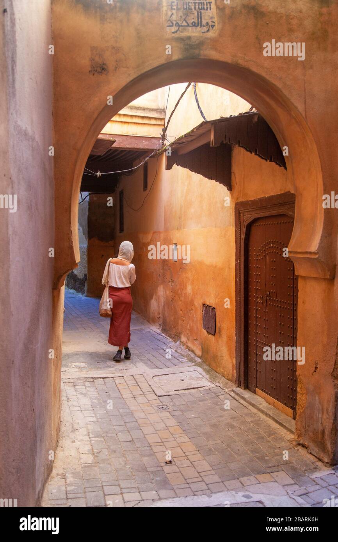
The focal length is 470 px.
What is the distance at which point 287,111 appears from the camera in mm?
4238

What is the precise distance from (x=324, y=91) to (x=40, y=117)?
2.50 metres

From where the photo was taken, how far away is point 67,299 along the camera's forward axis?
58.6 feet

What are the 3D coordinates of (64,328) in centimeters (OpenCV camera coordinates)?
(-245, 134, 1109)

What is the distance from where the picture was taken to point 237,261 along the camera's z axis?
6461 mm

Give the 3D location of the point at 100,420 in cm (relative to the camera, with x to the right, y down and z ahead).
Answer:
(-78, 170, 537)

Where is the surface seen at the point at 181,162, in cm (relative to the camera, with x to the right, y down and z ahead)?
(18, -158, 689)

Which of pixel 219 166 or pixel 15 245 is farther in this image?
pixel 219 166

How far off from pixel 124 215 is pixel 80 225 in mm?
5679

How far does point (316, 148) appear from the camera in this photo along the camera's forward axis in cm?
414

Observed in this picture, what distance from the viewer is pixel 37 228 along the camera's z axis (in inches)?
119

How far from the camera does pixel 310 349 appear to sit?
4477mm

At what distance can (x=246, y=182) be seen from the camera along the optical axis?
6.18 meters

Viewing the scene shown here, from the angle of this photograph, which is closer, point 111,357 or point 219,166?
point 219,166

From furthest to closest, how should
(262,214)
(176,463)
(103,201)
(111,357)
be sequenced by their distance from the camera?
(103,201), (111,357), (262,214), (176,463)

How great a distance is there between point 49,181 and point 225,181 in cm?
359

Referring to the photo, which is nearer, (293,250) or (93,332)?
(293,250)

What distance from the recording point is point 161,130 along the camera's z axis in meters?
10.4

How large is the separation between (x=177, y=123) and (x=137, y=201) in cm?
416

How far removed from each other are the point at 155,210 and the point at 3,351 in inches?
354

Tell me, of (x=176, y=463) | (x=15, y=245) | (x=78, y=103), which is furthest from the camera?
(x=176, y=463)

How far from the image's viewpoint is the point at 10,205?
239cm
